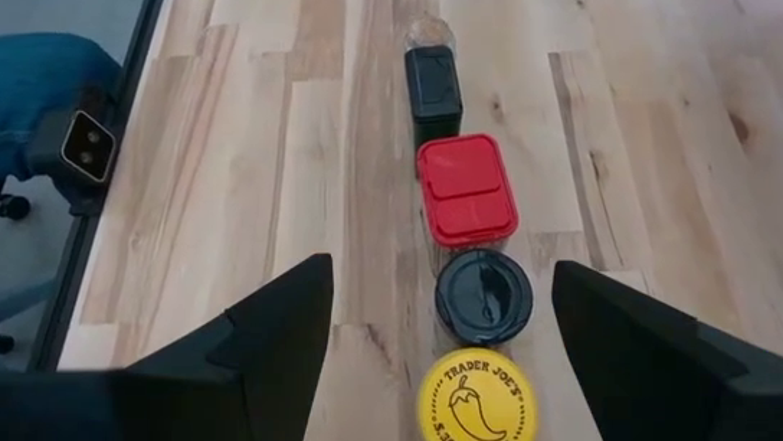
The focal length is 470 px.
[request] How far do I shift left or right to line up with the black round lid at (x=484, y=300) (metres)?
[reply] right by 0.026 metres
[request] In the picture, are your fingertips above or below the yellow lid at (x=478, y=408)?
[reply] above
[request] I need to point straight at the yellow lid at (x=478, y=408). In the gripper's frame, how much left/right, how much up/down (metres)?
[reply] right by 0.020 metres, down by 0.089 metres
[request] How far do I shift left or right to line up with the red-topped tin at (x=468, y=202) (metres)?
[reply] right by 0.025 metres
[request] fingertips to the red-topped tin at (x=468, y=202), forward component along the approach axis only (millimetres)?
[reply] 144 millimetres
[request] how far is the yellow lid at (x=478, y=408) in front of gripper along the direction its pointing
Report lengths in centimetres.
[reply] 4.9 centimetres
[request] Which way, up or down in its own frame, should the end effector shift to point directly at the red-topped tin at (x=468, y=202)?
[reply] down
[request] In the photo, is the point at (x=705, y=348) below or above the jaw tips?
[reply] below
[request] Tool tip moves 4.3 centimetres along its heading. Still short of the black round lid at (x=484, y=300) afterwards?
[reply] yes
